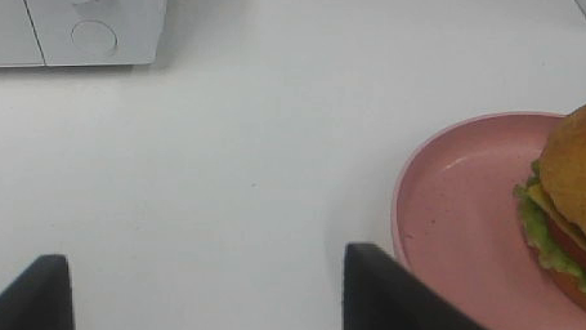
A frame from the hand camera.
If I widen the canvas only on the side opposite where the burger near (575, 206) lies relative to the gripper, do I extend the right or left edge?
left
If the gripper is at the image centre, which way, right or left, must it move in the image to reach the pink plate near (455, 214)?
right
